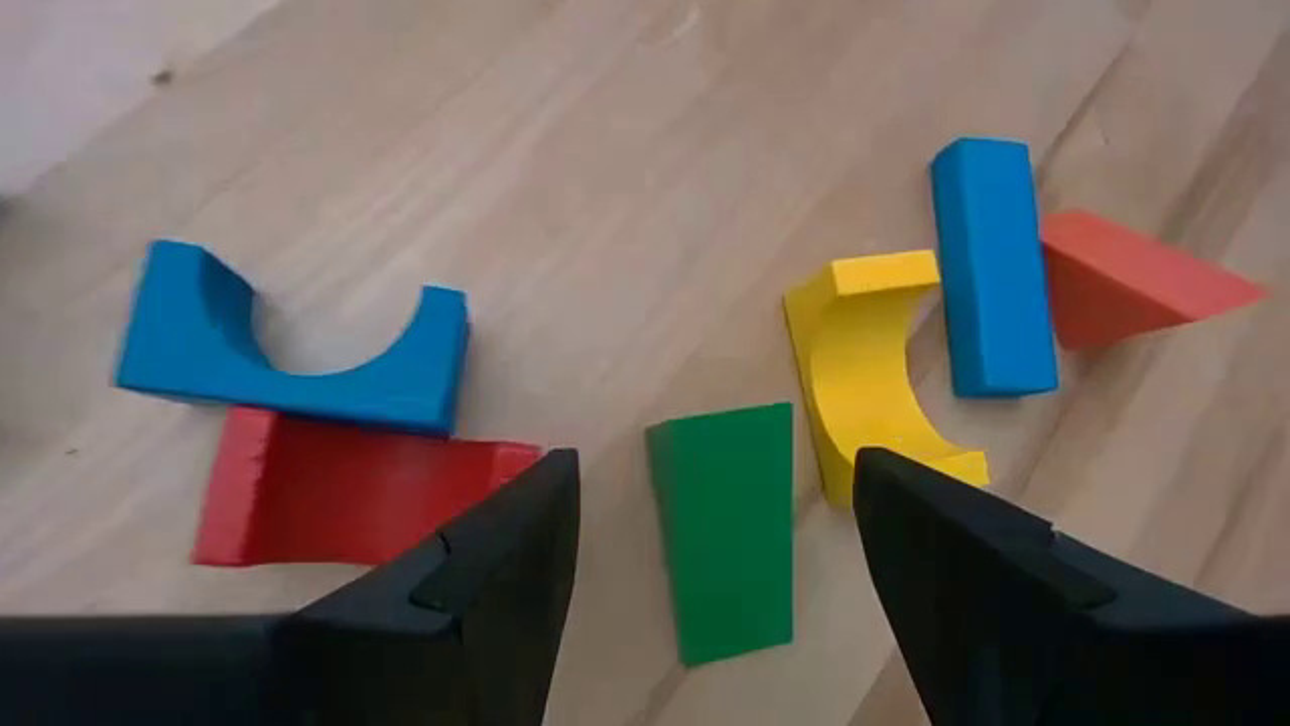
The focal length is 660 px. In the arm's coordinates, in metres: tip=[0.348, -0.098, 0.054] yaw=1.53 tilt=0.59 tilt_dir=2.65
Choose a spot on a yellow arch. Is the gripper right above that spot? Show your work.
Yellow arch: at (867, 384)
Going straight down, the gripper lands at: (624, 484)
Gap right in the picture ≈ 0.065 m
Gap up in the picture ≈ 0.027 m
Picture right, in the arm's axes = (cos(yaw), sin(yaw)) = (cos(1.53), sin(1.53)) = (0.041, 0.999)
Picture up, in the arm's axes = (-sin(yaw), cos(yaw)) = (-0.999, 0.041)
Move = gap right × picture right + gap up × picture up = 0.065 × (0.041, 0.999) + 0.027 × (-0.999, 0.041) = (-0.024, 0.066) m
Goal = tip + move = (0.348, -0.098) + (-0.024, 0.066) = (0.324, -0.032) m
Length of the move = √((-0.024)² + 0.066²) = 0.070 m
Lined up (within 0.02 m)? 0.070 ≥ 0.02, so no
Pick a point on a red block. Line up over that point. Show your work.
Red block: at (345, 495)
Going straight down, the gripper lands at: (624, 484)
Gap right in the picture ≈ -0.063 m
Gap up in the picture ≈ -0.002 m
Picture right, in the arm's axes = (cos(yaw), sin(yaw)) = (cos(1.53), sin(1.53)) = (0.041, 0.999)
Picture up, in the arm's axes = (-sin(yaw), cos(yaw)) = (-0.999, 0.041)
Move = gap right × picture right + gap up × picture up = -0.063 × (0.041, 0.999) + (-0.002) × (-0.999, 0.041) = (-0.001, -0.063) m
Goal = tip + move = (0.348, -0.098) + (-0.001, -0.063) = (0.347, -0.161) m
Length of the move = √((-0.001)² + (-0.063)²) = 0.063 m
Already lined up (within 0.02 m)? 0.063 ≥ 0.02, so no
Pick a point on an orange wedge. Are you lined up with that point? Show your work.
Orange wedge: at (1129, 283)
Going straight down, the gripper lands at: (624, 484)
Gap right in the picture ≈ 0.135 m
Gap up in the picture ≈ 0.055 m
Picture right, in the arm's axes = (cos(yaw), sin(yaw)) = (cos(1.53), sin(1.53)) = (0.041, 0.999)
Picture up, in the arm's axes = (-sin(yaw), cos(yaw)) = (-0.999, 0.041)
Move = gap right × picture right + gap up × picture up = 0.135 × (0.041, 0.999) + 0.055 × (-0.999, 0.041) = (-0.049, 0.137) m
Goal = tip + move = (0.348, -0.098) + (-0.049, 0.137) = (0.299, 0.039) m
Length of the move = √((-0.049)² + 0.137²) = 0.145 m
Lined up (within 0.02 m)? 0.145 ≥ 0.02, so no
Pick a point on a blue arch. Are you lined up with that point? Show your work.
Blue arch: at (303, 396)
Going straight down, the gripper lands at: (624, 484)
Gap right in the picture ≈ -0.070 m
Gap up in the picture ≈ 0.017 m
Picture right, in the arm's axes = (cos(yaw), sin(yaw)) = (cos(1.53), sin(1.53)) = (0.041, 0.999)
Picture up, in the arm's axes = (-sin(yaw), cos(yaw)) = (-0.999, 0.041)
Move = gap right × picture right + gap up × picture up = -0.070 × (0.041, 0.999) + 0.017 × (-0.999, 0.041) = (-0.020, -0.069) m
Goal = tip + move = (0.348, -0.098) + (-0.020, -0.069) = (0.328, -0.167) m
Length of the move = √((-0.020)² + (-0.069)²) = 0.072 m
Lined up (within 0.02 m)? 0.072 ≥ 0.02, so no
